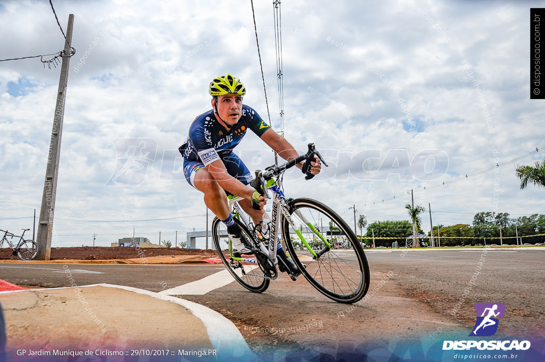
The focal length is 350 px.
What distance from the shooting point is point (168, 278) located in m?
5.64

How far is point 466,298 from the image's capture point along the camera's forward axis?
323cm

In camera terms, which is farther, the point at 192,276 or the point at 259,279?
the point at 192,276

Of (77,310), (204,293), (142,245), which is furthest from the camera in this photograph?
(142,245)

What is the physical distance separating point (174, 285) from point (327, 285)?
7.23 ft

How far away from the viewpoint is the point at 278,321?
2.59 metres

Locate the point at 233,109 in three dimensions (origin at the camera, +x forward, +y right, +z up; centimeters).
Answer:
(402, -44, 81)

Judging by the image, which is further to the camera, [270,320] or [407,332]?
[270,320]

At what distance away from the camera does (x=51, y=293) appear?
3.24 metres

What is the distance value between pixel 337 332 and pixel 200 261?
27.1ft

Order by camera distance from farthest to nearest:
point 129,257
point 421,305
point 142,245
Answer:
point 142,245 → point 129,257 → point 421,305

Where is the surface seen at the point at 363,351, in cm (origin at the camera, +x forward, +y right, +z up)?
(193, 50, -93)

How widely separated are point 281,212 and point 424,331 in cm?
175

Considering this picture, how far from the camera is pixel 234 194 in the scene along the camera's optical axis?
3.65 meters

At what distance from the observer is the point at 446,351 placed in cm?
193

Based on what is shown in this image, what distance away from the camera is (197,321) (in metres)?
2.41

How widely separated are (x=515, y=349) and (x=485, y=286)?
2219 millimetres

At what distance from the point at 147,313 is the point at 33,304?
0.91 meters

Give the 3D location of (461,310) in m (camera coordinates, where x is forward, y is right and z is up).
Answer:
(2.77, 1.48, -1.02)

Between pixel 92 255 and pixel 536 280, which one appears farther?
pixel 92 255

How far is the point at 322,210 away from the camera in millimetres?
3365

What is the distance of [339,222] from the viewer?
10.6 ft

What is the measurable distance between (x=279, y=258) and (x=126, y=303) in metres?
1.49
